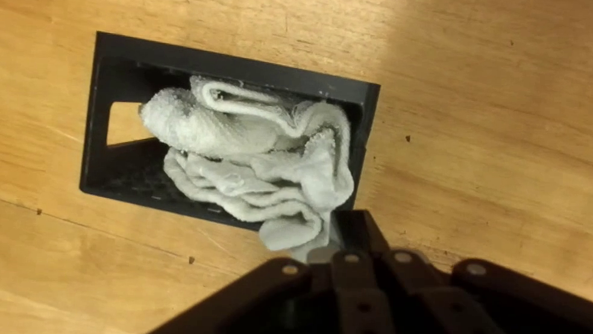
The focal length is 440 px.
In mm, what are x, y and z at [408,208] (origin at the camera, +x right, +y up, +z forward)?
(84, -31, 340)

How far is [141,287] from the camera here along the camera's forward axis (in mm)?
359

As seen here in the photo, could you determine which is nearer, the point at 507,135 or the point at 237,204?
the point at 237,204

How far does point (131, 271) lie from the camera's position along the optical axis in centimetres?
35.8

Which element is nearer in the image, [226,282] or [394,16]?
[394,16]

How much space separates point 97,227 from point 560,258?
14.17 inches

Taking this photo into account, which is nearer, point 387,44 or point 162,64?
point 162,64

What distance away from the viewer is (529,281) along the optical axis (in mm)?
119

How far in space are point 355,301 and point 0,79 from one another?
36.2 cm

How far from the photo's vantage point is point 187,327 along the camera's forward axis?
95 millimetres

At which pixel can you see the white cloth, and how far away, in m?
(210, 128), 0.229 m

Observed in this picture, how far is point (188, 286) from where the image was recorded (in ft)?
1.171

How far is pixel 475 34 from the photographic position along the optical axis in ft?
1.054

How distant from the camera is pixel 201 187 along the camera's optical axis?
0.228 metres

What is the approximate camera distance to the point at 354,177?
20.9 centimetres

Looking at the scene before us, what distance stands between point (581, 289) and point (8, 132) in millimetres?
463

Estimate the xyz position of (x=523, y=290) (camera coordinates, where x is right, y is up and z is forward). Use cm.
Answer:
(5.7, -3.1, 11.3)

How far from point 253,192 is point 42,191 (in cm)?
23.8

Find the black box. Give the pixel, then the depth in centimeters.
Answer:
(155, 49), 20.2 centimeters
